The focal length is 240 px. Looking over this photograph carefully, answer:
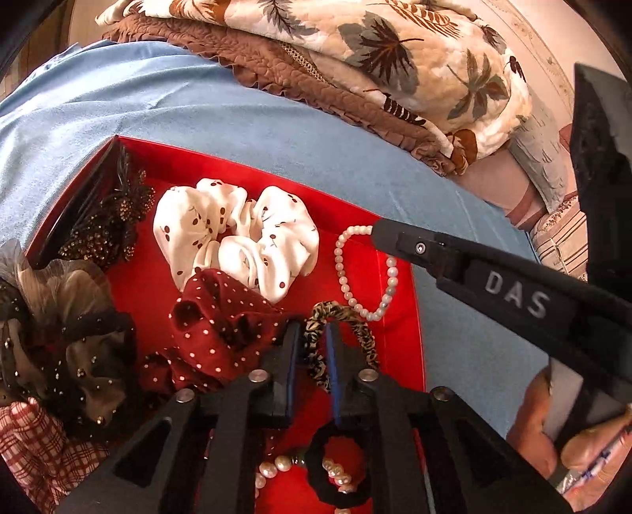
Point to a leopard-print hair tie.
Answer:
(356, 332)

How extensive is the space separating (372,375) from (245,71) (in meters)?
0.409

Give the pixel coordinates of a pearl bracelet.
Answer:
(365, 273)

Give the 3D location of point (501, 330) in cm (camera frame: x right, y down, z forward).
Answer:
(25.8, 9.0, 25.2)

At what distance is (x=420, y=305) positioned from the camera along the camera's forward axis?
0.204 m

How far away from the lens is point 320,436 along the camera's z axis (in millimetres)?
102

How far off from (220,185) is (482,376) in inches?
11.85

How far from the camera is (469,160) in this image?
39.4 centimetres

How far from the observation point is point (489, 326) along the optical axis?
0.242 metres

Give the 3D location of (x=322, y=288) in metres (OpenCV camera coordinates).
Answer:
(0.005, 0.016, 0.164)

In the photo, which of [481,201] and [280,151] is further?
[481,201]

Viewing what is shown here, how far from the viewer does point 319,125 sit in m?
0.288

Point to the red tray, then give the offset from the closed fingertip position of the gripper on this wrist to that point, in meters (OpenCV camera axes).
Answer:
(415, 336), offset (0.064, 0.010, 0.009)

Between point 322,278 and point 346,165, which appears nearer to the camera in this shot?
point 322,278

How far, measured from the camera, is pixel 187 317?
84 millimetres

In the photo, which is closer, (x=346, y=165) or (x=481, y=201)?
(x=346, y=165)

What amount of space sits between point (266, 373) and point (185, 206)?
8.5 centimetres

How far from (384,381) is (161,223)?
0.118 meters

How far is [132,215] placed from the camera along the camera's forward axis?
0.100 metres

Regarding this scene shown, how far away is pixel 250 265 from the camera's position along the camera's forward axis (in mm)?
120
